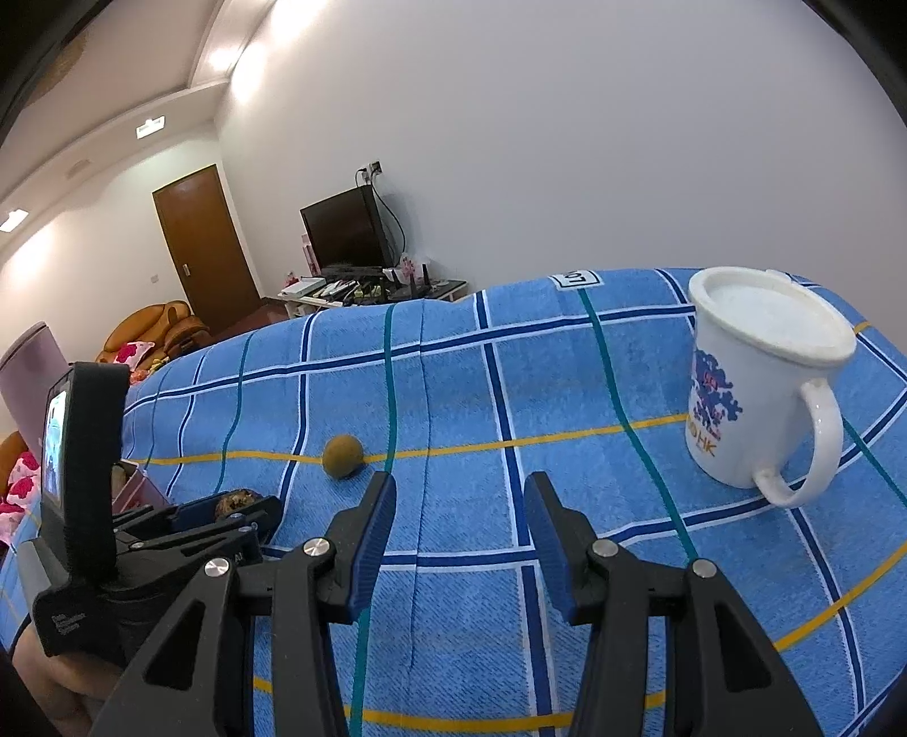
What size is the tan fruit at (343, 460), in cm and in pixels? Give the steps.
Actual span ≈ 2.9 cm
Edges: (337, 435), (348, 478)
Apparent span = √((348 − 337)² + (478 − 435)²) = 44 px
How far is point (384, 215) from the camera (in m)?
1.591
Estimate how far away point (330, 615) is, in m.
0.061
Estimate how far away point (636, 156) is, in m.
0.758
